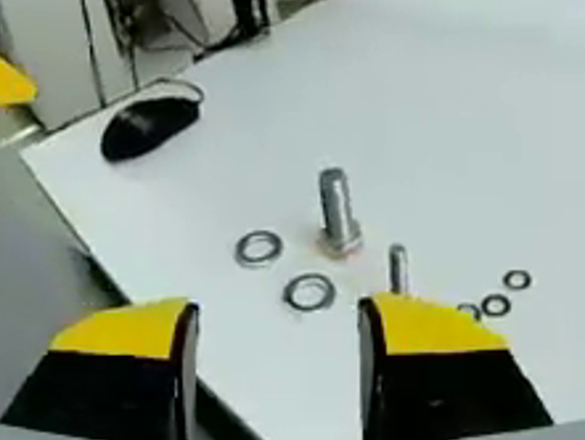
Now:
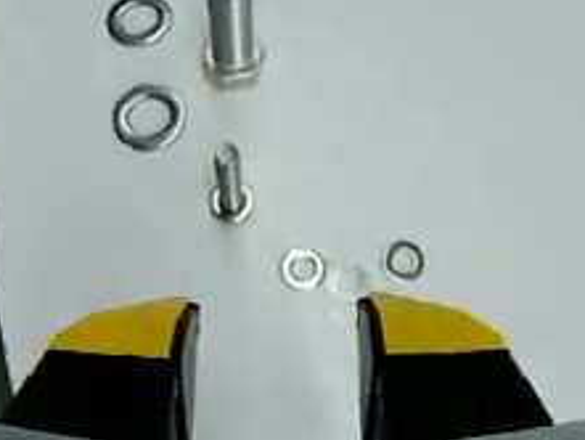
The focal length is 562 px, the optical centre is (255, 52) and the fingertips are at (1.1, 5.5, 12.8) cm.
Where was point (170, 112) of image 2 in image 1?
[325, 281]
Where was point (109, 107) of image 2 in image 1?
[280, 298]
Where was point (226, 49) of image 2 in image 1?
[338, 230]
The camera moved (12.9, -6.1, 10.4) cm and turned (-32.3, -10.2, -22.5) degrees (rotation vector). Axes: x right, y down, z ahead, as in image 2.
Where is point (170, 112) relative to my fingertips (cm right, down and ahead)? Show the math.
Match in image 1: (325, 281)
Lens distortion: large, but it mostly cancels out here
With the camera's turn undone = (325, 281) rotated by (32.3, 10.2, 22.5) degrees = (392, -11)
Shift in x = 392 - 170 = 222 px
Pixels from centre = 392 - 255 = 137 px
Depth = (focal length * move right - pixels from centre * move ahead) / shift = (562 * 12.9 - 137 * 10.4) / 222 = (7249.8 - 1424.8) / 222 = 5825 / 222 = 26.2 cm
Right of the camera = (x - centre x) * depth / focal length = (170 - 255) * 26.2 / 562 = -4.0 cm
Down from the camera = (y - centre y) * depth / focal length = (112 - 52) * 26.2 / 562 = 2.8 cm
From the fingertips = (right, down, depth) - fingertips = (-4.0, 2.8, 26.2) - (1.1, 5.5, 12.8) = (-5.1, -2.7, 13.4) cm
Between the fingers? no
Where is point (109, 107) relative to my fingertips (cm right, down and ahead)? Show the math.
Match in image 1: (280, 298)
Lens distortion: large, but it mostly cancels out here
With the camera's turn undone = (280, 298) rotated by (32.3, 10.2, 22.5) degrees = (346, -15)
Shift in x = 346 - 109 = 237 px
Pixels from centre = 346 - 255 = 91 px
Depth = (focal length * move right - pixels from centre * move ahead) / shift = (562 * 12.9 - 91 * 10.4) / 237 = (7249.8 - 946.4) / 237 = 6303.4 / 237 = 26.6 cm
Right of the camera ≈ -7.1 cm
Down from the camera ≈ 2.6 cm
From the fingertips = (right, down, depth) - fingertips = (-7.1, 2.6, 26.6) - (1.1, 5.5, 12.8) = (-8.2, -2.9, 13.8) cm
Between the fingers? no
